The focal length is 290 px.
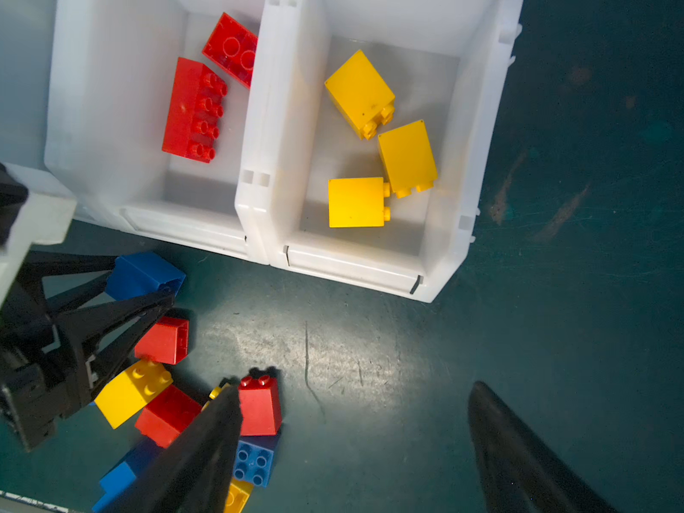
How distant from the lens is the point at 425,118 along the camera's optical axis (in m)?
0.217

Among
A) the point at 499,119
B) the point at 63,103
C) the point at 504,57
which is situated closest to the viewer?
the point at 504,57

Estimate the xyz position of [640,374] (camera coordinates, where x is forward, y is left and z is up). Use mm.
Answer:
(226, -233, -86)

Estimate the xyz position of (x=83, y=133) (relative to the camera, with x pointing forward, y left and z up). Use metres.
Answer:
(0.171, 0.154, 0.069)

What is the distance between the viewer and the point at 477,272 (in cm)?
23.0

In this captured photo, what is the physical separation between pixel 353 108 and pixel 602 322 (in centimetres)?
24.5

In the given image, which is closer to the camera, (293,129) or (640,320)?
(293,129)

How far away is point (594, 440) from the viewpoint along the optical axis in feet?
0.776

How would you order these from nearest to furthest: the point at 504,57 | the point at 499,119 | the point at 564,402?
the point at 504,57 < the point at 499,119 < the point at 564,402

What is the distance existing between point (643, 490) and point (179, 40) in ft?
1.649

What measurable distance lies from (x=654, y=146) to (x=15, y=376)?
0.414 meters

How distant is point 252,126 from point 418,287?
138 millimetres

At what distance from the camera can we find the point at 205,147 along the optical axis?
0.739 feet

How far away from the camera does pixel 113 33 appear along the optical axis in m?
0.173

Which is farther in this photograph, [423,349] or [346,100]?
[423,349]

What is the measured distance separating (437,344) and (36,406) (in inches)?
9.95

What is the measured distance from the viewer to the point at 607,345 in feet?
0.742

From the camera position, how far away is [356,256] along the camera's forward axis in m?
0.198

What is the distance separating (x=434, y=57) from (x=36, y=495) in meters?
0.526

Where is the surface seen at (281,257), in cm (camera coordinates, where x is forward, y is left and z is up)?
(20.1, 4.2, 0.0)

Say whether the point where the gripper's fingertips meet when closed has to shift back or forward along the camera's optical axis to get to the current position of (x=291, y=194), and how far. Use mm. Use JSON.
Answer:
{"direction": "forward", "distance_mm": 99}

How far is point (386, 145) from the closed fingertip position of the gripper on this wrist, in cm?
15.4

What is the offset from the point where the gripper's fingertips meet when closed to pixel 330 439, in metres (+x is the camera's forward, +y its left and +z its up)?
(0.165, 0.011, -0.104)

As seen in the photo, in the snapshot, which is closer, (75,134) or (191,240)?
(75,134)

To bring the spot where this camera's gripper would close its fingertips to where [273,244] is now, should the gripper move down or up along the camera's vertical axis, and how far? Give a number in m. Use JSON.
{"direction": "up", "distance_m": 0.053}

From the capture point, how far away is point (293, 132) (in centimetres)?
17.4

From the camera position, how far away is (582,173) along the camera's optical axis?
0.695 feet
